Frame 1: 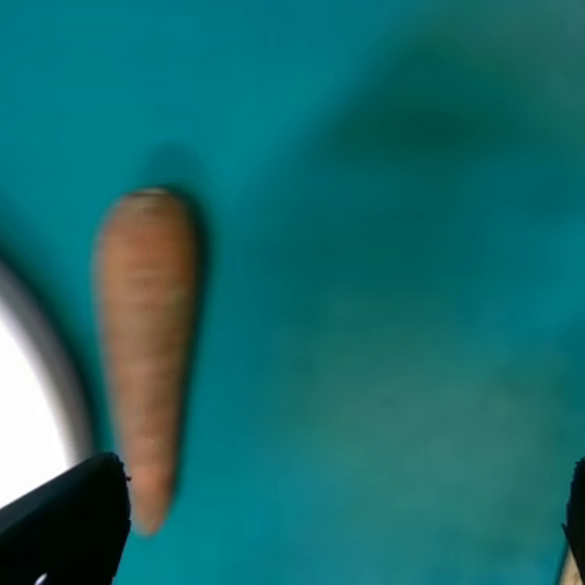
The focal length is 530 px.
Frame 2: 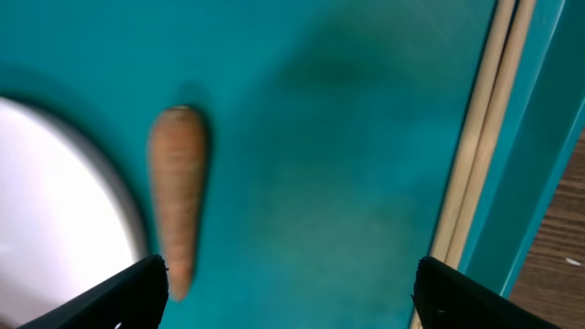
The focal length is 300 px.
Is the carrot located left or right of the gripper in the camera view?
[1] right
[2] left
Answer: 2
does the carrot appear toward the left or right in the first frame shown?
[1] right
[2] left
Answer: 2
